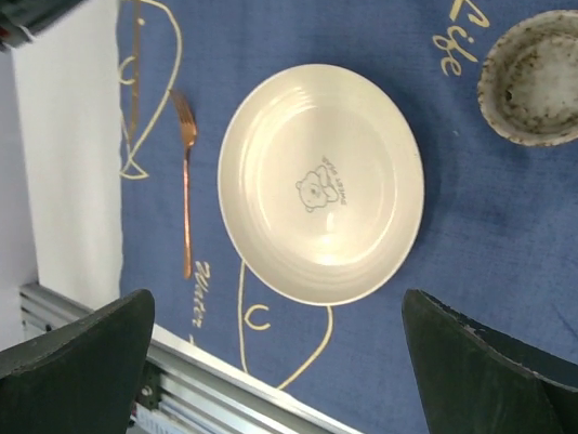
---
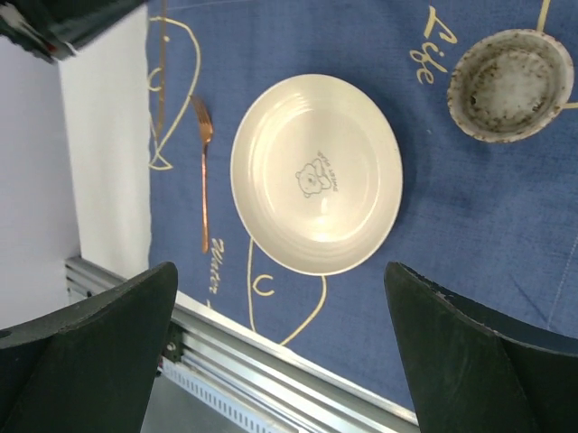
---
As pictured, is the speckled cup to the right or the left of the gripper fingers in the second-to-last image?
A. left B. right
B.
